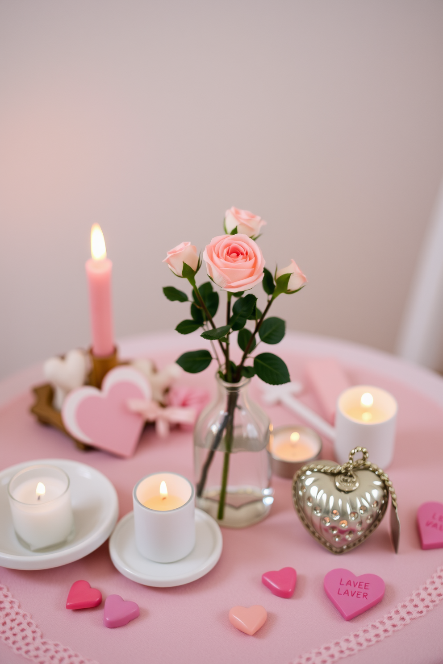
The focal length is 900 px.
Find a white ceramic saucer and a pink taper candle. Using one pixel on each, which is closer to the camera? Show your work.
White ceramic saucer: at (166, 570), depth ~ 79.6 cm
Pink taper candle: at (100, 295), depth ~ 93.3 cm
Compare the depths: 79.6 < 93.3
Closer to the camera: white ceramic saucer
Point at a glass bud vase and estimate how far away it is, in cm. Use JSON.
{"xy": [232, 457], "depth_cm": 85.6}
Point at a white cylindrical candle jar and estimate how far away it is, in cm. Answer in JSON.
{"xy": [164, 516], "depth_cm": 77.6}
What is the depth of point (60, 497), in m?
0.794
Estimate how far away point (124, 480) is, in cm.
91.9
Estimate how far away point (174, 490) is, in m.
0.817
